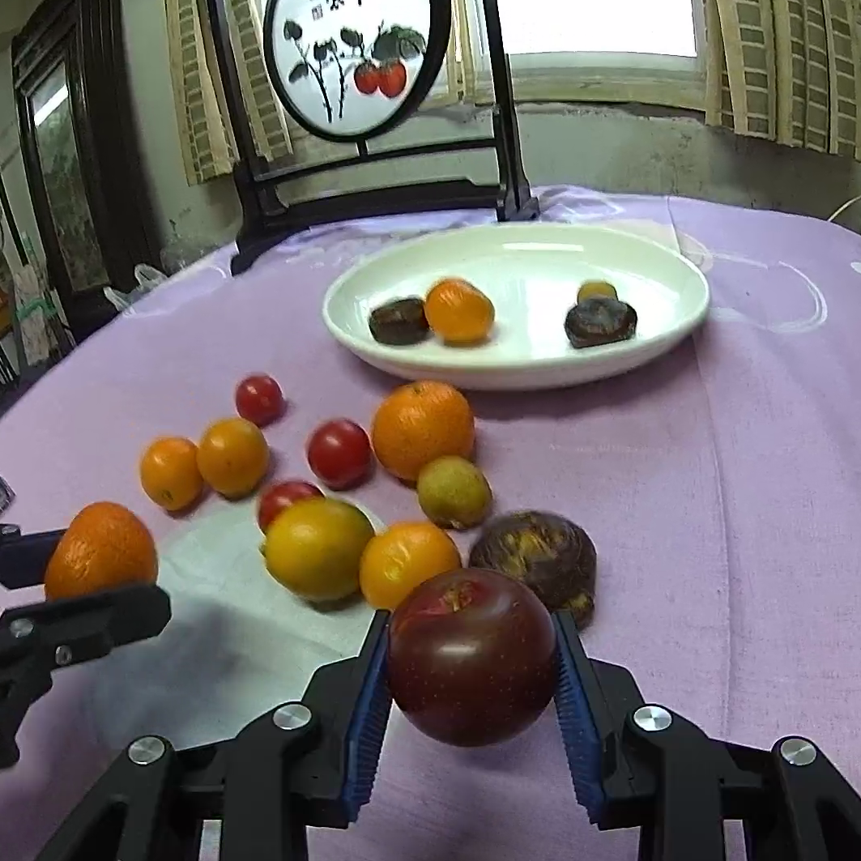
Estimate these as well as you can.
<question>Rotate the picture 90 degrees clockwise. Does the dark wrinkled fruit seen at column 545, row 551 end up below or above the yellow fruit seen at column 316, row 543?</question>
<answer>Below.</answer>
<question>If the dark red apple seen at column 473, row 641 and the yellow fruit seen at column 316, row 543 were accidentally swapped, on which side of the yellow fruit seen at column 316, row 543 would the dark red apple then be, left or right?</question>
<answer>Left.</answer>
<question>Towing the dark wrinkled fruit seen at column 545, row 551 and the dark red apple away from the lens together, is the dark wrinkled fruit seen at column 545, row 551 the trailing one?</question>
<answer>No.</answer>
<question>Moving the yellow fruit seen at column 316, row 543 and the dark red apple only sideways so that one eclipses the other as seen from the camera, which gets eclipsed, the dark red apple or the yellow fruit seen at column 316, row 543?</question>
<answer>The yellow fruit.</answer>
